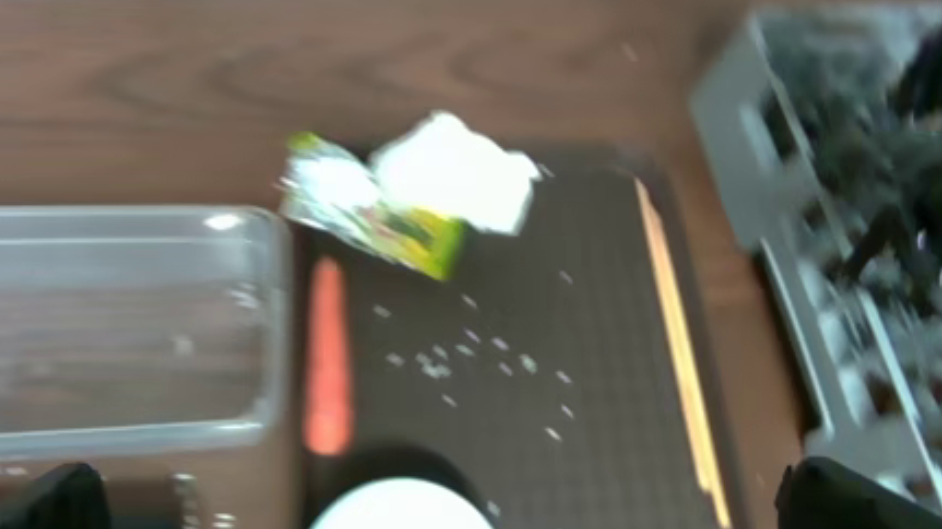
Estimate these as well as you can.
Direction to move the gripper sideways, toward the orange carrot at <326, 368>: left.
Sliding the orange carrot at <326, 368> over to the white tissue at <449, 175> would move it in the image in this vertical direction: up.
